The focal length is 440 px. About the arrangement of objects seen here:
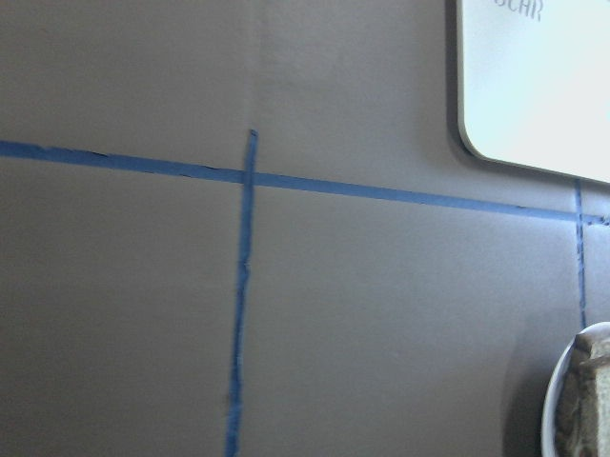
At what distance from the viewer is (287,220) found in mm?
335

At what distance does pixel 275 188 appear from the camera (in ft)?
1.092

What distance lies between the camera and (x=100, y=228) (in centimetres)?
27.6

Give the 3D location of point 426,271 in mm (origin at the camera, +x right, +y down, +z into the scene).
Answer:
(107, 36, 393)

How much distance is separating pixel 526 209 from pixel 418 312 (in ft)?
0.589

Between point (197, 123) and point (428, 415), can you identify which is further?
point (428, 415)

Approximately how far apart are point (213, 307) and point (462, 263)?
0.784 feet

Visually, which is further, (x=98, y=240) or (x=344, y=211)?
(x=344, y=211)

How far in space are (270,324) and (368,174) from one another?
149mm

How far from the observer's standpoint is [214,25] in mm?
324

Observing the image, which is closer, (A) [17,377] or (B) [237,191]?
(A) [17,377]

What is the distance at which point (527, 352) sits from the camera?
0.446m

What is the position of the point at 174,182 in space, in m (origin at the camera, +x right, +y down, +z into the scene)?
(-0.088, -0.033, 0.299)

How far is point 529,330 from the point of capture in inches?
17.74

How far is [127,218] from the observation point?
28.4cm

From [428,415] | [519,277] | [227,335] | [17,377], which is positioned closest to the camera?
[17,377]

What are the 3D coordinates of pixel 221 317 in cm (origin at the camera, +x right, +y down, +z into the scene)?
(-5.8, 5.9, 30.5)

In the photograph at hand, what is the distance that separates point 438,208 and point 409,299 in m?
0.089

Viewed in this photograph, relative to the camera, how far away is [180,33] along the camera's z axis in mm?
311

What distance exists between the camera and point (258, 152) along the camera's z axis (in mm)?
329

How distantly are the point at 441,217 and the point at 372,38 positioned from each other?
17.1 centimetres

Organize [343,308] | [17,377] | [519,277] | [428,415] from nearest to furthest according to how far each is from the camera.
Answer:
[17,377]
[343,308]
[428,415]
[519,277]

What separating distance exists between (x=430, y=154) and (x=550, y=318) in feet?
0.739
